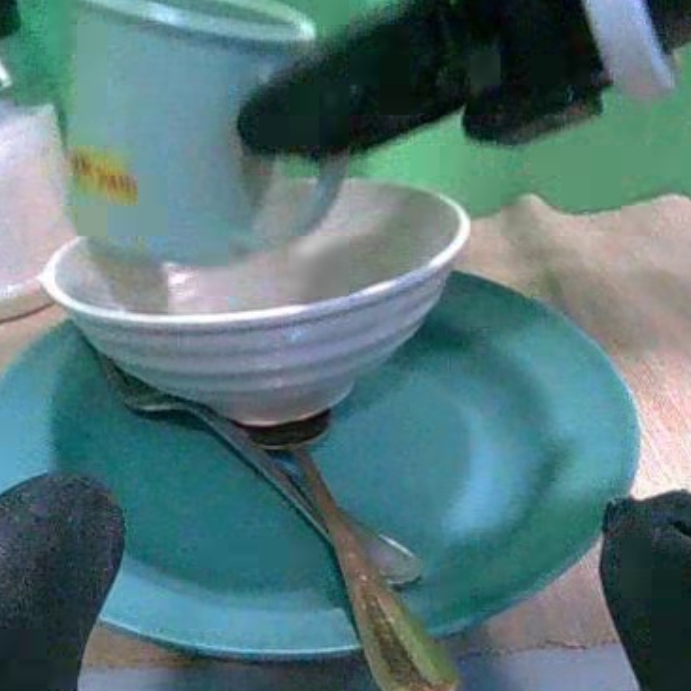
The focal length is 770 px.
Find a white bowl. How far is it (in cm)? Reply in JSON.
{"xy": [265, 338], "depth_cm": 22.1}
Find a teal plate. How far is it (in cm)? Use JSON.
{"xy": [484, 448], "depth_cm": 27.1}
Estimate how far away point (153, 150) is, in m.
0.229
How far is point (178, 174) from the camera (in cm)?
23.3
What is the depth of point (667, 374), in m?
0.317
